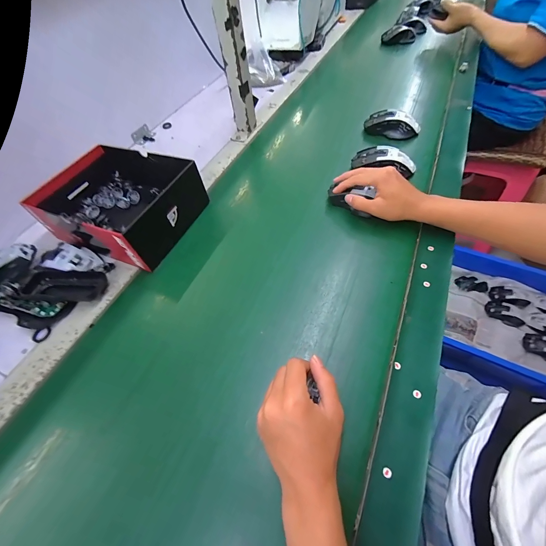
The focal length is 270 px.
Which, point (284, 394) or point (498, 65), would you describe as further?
point (498, 65)

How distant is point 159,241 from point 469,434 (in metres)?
0.54

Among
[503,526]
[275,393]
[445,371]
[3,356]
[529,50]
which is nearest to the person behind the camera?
[275,393]

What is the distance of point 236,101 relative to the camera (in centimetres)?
61.1

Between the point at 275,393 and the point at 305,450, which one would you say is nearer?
the point at 305,450

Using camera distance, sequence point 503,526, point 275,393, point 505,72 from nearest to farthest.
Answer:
point 275,393 → point 503,526 → point 505,72

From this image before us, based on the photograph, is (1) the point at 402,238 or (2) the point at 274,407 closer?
(2) the point at 274,407

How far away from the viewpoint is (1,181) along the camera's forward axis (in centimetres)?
116.4

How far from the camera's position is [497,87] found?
2.745ft

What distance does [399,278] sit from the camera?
0.40m

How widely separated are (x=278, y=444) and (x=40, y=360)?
355mm

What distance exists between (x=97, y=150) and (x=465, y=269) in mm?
1184

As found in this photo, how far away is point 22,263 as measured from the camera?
0.44m

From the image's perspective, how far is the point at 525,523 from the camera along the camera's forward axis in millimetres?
283

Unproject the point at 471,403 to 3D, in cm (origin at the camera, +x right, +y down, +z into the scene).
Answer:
(30.7, 20.2, 41.9)

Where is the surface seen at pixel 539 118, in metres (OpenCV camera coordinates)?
(0.836, -0.486, 0.852)

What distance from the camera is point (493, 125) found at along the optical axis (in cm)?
87.2

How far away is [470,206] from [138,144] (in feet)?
2.43

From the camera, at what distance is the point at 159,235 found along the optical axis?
447 mm

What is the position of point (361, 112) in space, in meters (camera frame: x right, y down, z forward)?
(0.343, -0.621, 1.052)

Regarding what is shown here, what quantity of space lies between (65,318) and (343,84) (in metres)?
1.14

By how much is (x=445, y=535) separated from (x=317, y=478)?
0.814 ft

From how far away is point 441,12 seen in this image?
0.82m
